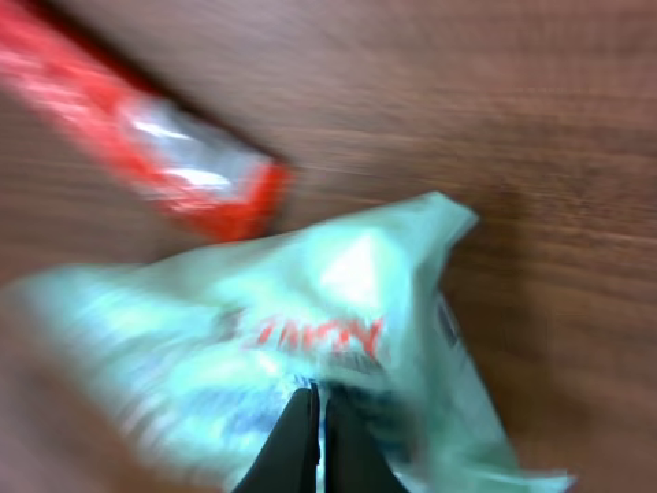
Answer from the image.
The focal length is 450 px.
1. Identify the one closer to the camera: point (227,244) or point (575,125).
point (575,125)
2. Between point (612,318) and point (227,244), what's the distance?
95 millimeters
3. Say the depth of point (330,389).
99 millimeters
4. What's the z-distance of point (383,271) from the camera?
96 millimeters
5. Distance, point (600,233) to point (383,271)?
43 millimeters
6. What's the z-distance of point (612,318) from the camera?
92 millimeters
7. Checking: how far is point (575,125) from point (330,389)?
73 millimeters
